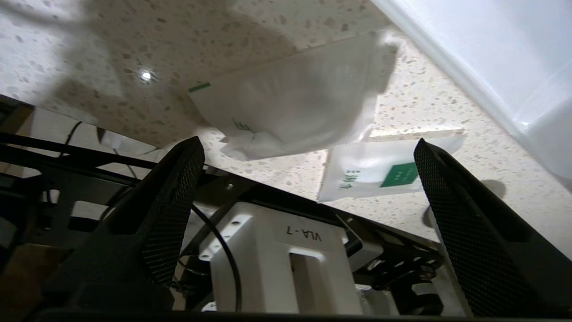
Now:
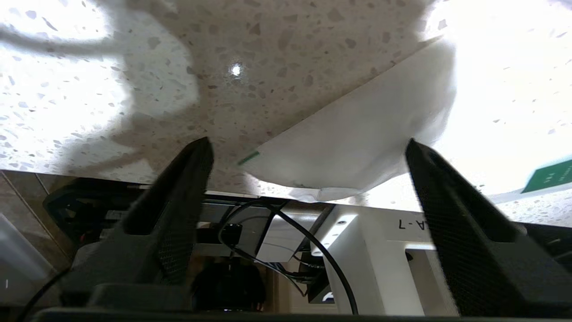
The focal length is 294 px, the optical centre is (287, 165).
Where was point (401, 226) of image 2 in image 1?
[289, 232]
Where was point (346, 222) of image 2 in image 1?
[240, 223]
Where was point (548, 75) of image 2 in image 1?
[400, 89]
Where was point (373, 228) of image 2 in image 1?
[265, 231]
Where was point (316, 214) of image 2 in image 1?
[213, 209]
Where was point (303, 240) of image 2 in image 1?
[194, 238]
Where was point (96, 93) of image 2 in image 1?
out of view
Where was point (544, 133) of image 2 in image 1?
[397, 137]
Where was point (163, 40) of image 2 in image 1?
out of view
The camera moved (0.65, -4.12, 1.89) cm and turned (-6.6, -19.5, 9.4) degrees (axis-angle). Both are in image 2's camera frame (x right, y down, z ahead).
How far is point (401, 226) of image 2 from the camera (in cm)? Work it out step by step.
In image 1: (289, 232)
Lens distortion: small
With the camera's turn undone = (289, 232) rotated by (6.6, 19.5, -9.4) degrees = (401, 190)
Parallax in y = 190 − 226 = -36 px
Pixels from centre = 190 − 165 = 25 px
Depth = (focal length × move down − pixels from centre × move ahead) ÷ parallax = (294 × (-4.12) − 25 × 1.89) ÷ (-36) = (-1211.28 − 47.25) ÷ (-36) = -1258.53 ÷ (-36) = 35.0 cm
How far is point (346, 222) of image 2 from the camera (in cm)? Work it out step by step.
In image 1: (240, 223)
Lens distortion: small
With the camera's turn undone = (240, 223) rotated by (6.6, 19.5, -9.4) degrees = (348, 187)
Parallax in y = 187 − 222 = -35 px
Pixels from centre = 187 − 165 = 22 px
Depth = (focal length × move down − pixels from centre × move ahead) ÷ parallax = (294 × (-4.12) − 22 × 1.89) ÷ (-35) = (-1211.28 − 41.58) ÷ (-35) = -1252.86 ÷ (-35) = 35.8 cm
